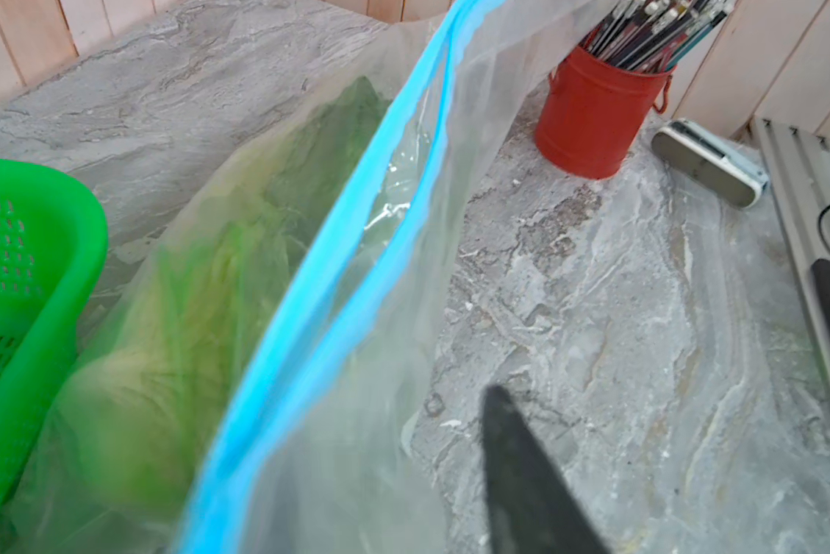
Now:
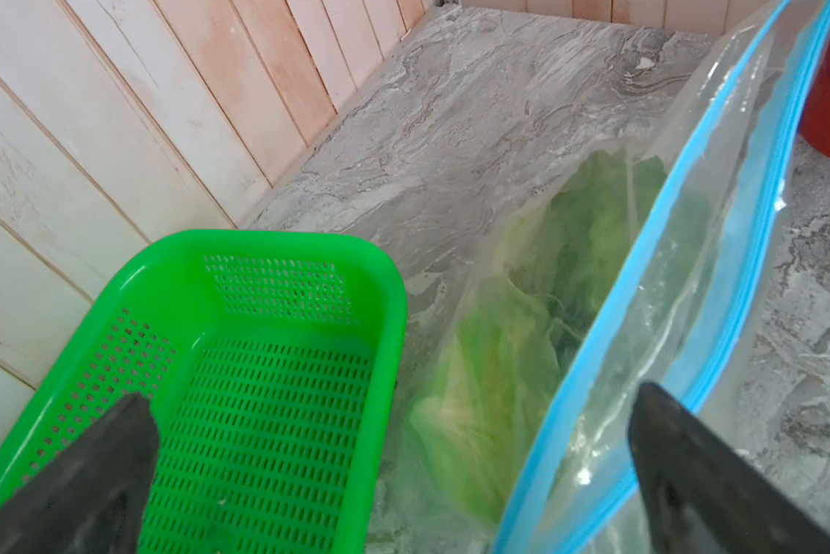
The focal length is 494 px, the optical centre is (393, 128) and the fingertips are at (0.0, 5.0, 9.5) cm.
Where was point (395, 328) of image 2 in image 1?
[69, 278]
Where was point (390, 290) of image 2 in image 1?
[83, 234]
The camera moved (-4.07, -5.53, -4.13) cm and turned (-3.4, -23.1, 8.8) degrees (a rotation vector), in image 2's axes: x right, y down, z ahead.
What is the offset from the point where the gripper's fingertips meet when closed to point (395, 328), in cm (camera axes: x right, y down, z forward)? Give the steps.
In image 1: (69, 278)
Lens distortion: small, but non-square pixels can throw off triangulation
Depth by eye ≈ 32.5 cm
Right of the camera ≈ 0.1 cm
Down from the camera ≈ 12.3 cm
Offset = (right, down, depth) - fingertips = (0.1, 12.3, 32.5) - (0.0, 5.0, 9.5) = (0.1, 7.3, 23.0) cm
Would the fingertips close on that exact spot? no
